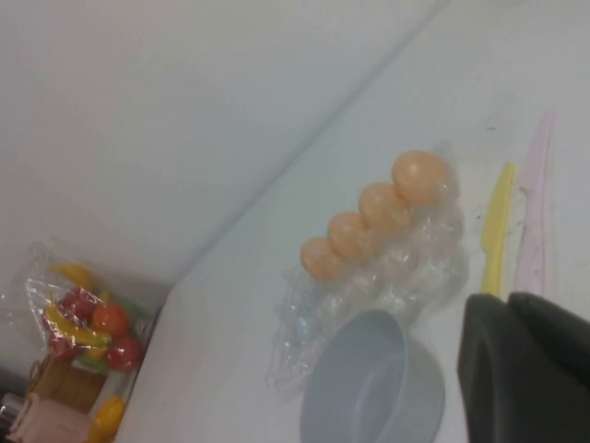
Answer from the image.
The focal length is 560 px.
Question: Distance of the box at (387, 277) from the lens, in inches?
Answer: 19.4 in

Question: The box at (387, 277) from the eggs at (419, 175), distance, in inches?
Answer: 3.7 in

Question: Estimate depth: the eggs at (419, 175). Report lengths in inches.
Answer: 18.2 in

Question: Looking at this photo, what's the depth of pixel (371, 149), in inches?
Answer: 27.7 in

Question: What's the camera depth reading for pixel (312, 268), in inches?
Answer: 21.7 in

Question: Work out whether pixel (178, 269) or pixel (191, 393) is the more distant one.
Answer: pixel (178, 269)

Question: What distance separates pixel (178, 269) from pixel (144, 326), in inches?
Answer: 6.4 in

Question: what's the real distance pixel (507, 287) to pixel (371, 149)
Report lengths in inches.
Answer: 14.0 in

